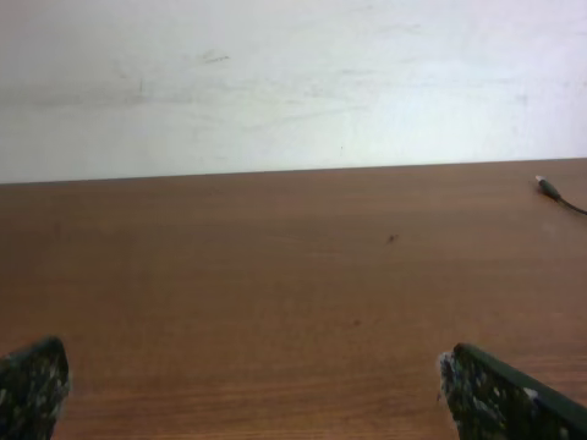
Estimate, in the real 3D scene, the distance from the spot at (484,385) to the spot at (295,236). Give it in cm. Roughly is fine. 38 centimetres.
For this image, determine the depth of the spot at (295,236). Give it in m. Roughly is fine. 0.46 metres.
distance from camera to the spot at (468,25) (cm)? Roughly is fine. 55 centimetres.
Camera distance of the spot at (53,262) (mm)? 413 millimetres.
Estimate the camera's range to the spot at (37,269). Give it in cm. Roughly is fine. 40 centimetres.
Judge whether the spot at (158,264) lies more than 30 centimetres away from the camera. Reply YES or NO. YES.
